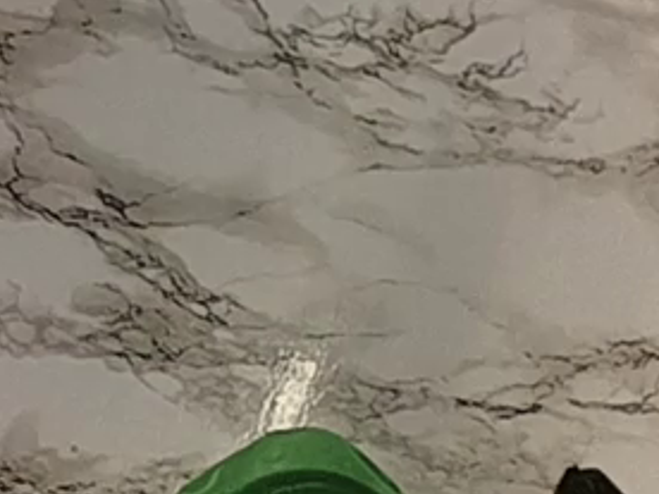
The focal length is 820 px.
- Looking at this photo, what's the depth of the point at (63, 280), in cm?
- Its depth is about 28.5 cm.
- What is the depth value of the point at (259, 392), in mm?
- It's roughly 275 mm from the lens.
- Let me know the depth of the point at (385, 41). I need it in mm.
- I'd estimate 335 mm.
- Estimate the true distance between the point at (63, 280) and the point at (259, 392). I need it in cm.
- It comes to 8.1 cm.
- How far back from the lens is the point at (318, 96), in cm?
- Looks like 32.2 cm.
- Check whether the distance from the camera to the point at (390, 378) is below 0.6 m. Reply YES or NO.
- YES.
